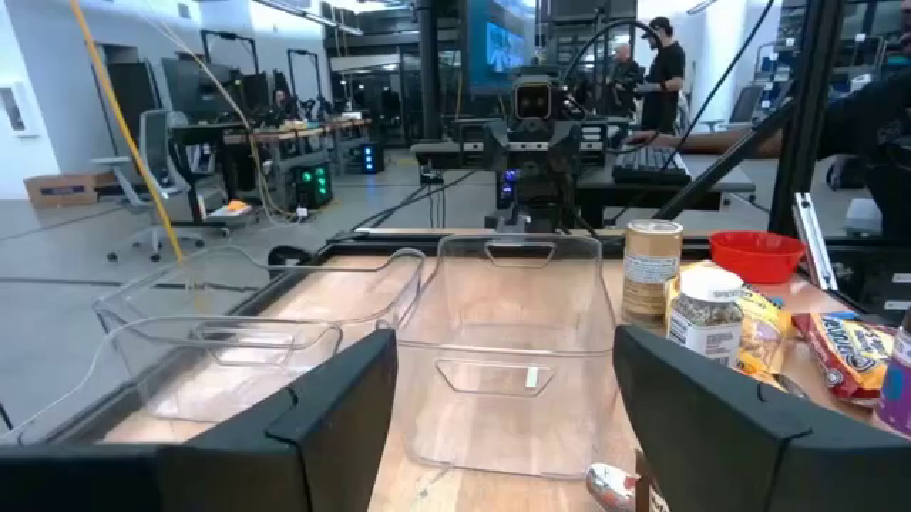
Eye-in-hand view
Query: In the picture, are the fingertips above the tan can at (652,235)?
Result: No
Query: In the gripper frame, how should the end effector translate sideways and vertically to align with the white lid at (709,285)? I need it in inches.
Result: 7.1 in to the right and 3.2 in down
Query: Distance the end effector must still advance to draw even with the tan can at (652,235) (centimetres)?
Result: Around 37.7 cm
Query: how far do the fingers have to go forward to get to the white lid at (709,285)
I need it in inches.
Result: Around 9.0 in
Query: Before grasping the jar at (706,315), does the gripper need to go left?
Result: No
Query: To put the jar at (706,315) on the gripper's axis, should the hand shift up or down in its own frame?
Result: Down
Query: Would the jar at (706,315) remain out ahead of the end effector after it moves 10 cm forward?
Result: Yes
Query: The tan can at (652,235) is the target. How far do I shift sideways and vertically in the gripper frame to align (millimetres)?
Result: 196 mm to the right and 88 mm down
